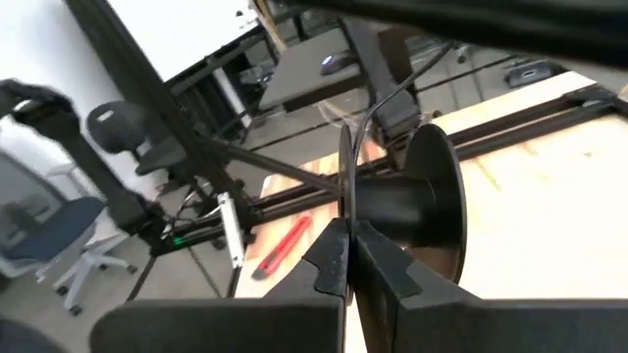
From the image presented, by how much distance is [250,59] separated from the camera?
3.35 metres

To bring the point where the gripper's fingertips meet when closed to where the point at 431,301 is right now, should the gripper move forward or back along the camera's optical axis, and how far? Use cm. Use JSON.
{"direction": "back", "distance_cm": 5.3}

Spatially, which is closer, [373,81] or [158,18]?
[373,81]

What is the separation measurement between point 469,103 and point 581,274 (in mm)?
2070

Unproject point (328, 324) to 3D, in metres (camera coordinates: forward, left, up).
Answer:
(0.035, -0.001, -0.016)

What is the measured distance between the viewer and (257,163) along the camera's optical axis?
0.62m

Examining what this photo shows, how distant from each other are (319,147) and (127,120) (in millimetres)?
1348

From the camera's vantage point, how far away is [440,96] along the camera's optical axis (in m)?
2.45

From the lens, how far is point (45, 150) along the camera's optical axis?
2.25m

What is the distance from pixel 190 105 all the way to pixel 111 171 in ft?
6.95

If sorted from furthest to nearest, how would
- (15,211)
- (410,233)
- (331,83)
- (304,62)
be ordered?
1. (15,211)
2. (304,62)
3. (331,83)
4. (410,233)

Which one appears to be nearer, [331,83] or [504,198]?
[504,198]

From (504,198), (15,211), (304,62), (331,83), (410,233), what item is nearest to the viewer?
(410,233)

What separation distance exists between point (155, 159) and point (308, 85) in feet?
4.62

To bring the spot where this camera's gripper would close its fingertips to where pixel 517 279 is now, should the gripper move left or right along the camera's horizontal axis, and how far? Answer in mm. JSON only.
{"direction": "right", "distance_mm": 240}

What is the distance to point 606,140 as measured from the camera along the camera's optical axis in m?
0.51

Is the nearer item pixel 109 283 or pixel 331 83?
pixel 331 83

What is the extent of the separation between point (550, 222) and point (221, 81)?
304.4cm

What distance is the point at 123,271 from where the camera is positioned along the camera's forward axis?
2.26m

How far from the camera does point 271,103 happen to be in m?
0.92

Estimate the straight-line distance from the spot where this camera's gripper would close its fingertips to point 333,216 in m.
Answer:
0.53

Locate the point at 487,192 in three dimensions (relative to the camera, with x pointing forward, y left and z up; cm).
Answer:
(52.7, -27.9, -2.6)

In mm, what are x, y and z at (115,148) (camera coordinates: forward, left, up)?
(1891, 1235, 173)

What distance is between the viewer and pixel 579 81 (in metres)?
0.64

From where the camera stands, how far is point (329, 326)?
0.04 metres

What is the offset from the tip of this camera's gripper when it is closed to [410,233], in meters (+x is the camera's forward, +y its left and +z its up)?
(0.018, -0.026, -0.004)

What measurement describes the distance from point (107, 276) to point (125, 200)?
6.710 ft
